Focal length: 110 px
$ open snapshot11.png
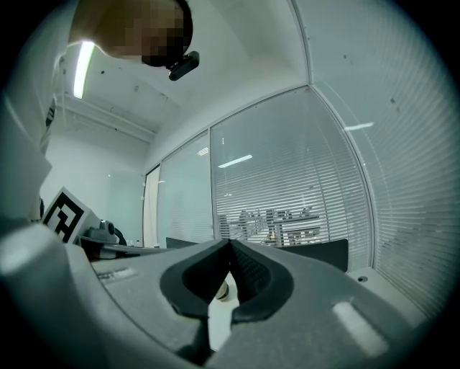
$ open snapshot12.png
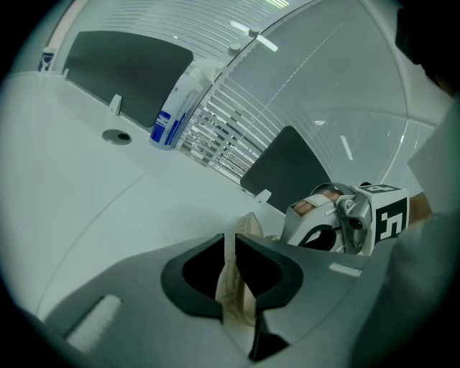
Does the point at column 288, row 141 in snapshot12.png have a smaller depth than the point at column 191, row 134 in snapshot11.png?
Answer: yes
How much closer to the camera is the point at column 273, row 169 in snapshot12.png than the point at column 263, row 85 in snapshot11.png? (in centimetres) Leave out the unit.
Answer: 67
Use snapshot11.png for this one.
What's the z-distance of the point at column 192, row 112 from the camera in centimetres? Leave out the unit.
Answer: 162
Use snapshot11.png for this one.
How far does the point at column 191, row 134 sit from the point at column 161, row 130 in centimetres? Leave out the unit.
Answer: 147
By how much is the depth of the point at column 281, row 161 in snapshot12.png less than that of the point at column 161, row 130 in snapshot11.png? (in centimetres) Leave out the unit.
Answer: 191
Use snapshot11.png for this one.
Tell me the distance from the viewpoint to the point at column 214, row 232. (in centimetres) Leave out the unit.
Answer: 97
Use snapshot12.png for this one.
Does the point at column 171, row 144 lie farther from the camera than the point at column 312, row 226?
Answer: yes
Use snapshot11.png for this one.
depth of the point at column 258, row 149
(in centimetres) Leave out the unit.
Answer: 90
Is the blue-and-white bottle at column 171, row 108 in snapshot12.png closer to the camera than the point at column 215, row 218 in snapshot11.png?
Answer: yes
